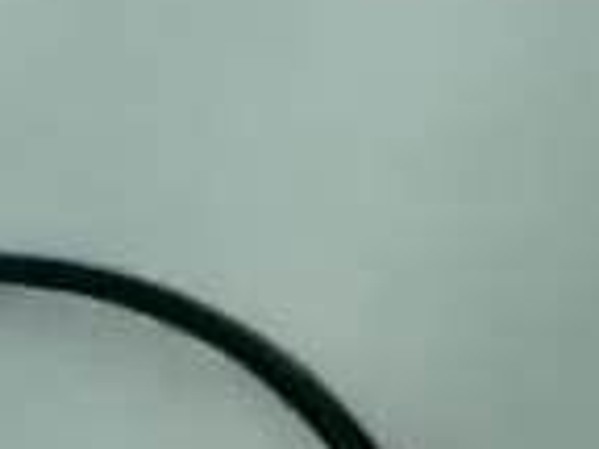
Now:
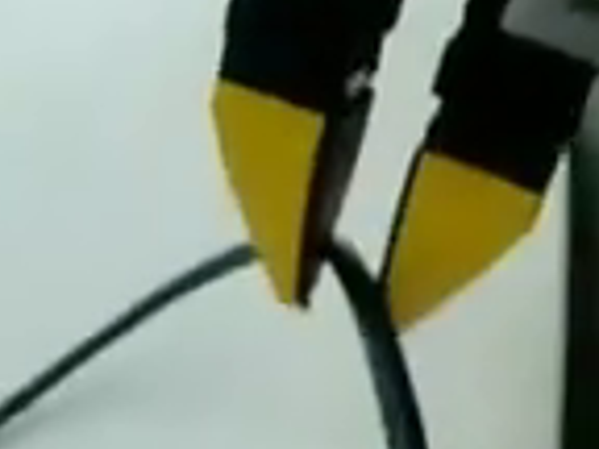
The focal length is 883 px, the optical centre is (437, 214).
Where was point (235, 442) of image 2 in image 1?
[523, 304]
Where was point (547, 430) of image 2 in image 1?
out of view
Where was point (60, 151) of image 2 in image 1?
out of view
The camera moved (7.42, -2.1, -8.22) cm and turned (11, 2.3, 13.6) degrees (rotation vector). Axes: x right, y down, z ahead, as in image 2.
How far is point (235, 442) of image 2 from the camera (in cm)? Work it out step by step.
Same point in image 1: (523, 304)
Lens distortion: too large to triangulate
Depth by eye: about 24.0 cm
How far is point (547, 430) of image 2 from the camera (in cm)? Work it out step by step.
Same point in image 1: out of view, so can't triangulate
Depth by eye: about 23.0 cm
